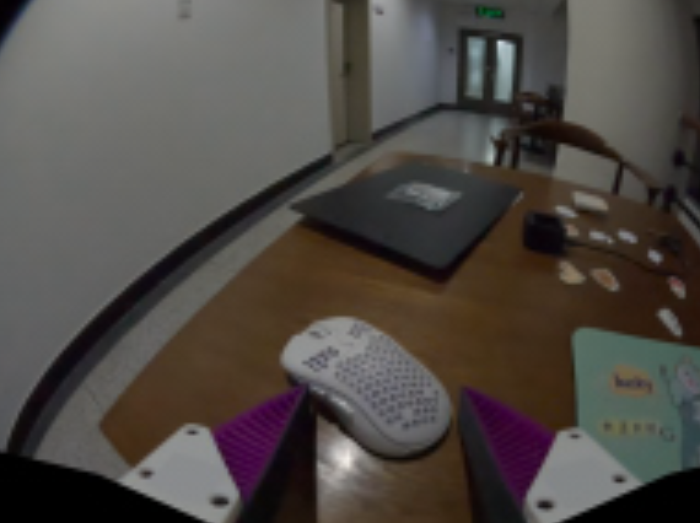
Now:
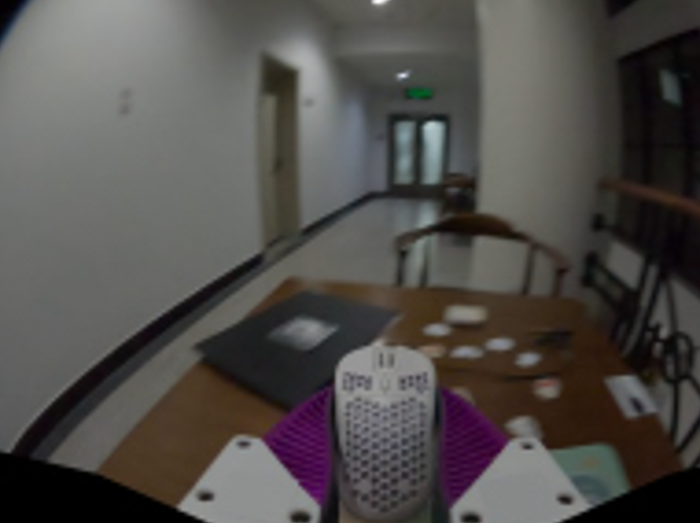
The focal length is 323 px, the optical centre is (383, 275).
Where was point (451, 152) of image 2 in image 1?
[523, 72]
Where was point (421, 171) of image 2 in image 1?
[492, 87]
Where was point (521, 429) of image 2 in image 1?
[666, 319]
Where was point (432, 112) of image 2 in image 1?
[504, 31]
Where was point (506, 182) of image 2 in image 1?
[594, 99]
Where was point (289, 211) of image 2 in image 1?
[359, 115]
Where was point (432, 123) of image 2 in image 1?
[503, 42]
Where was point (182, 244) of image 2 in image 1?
[248, 143]
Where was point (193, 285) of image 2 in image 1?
[258, 184]
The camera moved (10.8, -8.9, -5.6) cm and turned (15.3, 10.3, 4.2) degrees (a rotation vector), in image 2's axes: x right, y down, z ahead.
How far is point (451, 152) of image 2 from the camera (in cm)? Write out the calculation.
Match in image 1: (523, 72)
Lens distortion: too large to triangulate
Estimated depth ≈ 655.4 cm
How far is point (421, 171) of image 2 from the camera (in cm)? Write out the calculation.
Match in image 1: (492, 87)
Lens distortion: too large to triangulate
Estimated depth ≈ 687.7 cm
